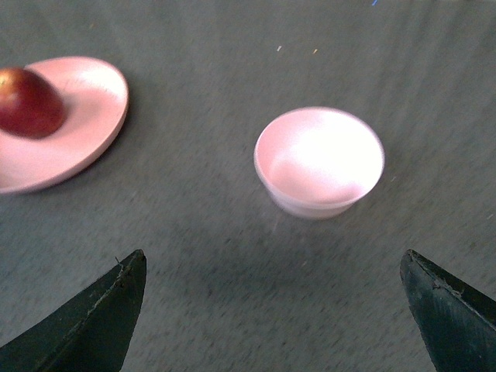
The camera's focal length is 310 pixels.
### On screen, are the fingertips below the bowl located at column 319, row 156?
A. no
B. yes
B

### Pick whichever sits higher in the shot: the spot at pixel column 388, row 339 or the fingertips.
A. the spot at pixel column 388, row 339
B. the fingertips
B

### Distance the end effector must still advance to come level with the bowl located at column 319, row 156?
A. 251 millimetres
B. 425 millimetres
A

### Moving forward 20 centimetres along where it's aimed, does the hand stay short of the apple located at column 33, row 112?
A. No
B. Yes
B

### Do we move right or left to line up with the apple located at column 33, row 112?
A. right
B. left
B

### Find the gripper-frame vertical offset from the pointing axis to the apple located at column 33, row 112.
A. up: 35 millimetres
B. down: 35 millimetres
B

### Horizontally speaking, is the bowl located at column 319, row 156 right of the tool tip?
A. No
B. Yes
B

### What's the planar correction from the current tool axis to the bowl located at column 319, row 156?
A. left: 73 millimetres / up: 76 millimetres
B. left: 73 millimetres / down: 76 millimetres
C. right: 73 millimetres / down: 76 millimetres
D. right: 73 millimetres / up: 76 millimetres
C

